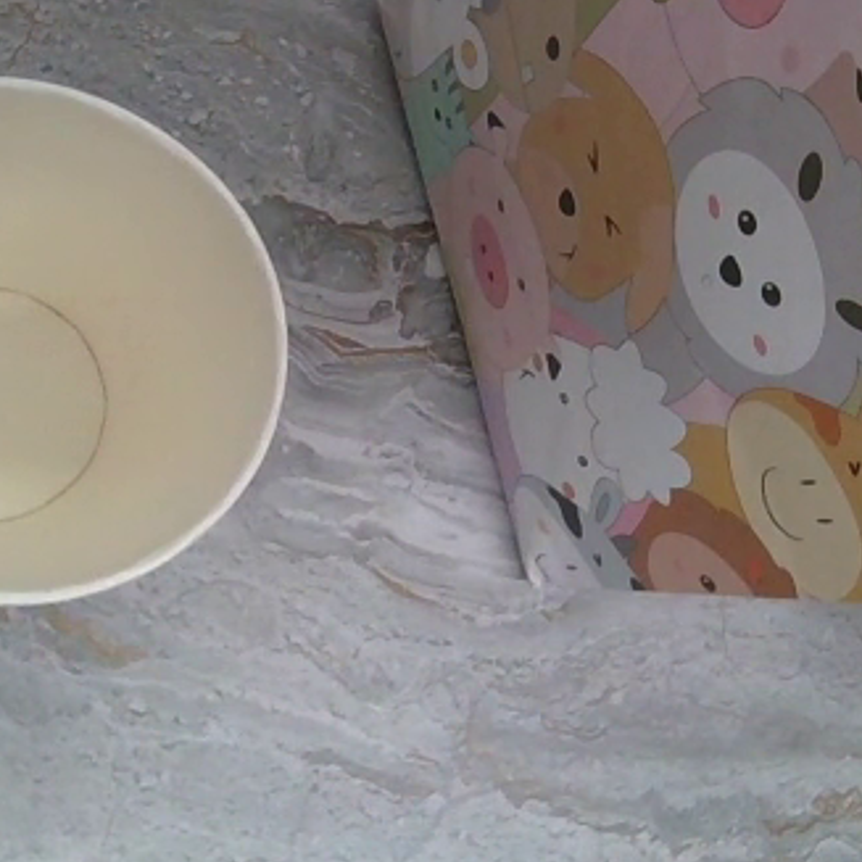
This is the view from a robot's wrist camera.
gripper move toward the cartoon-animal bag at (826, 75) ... 0.075m to the right, then 0.038m up, then 0.138m forward
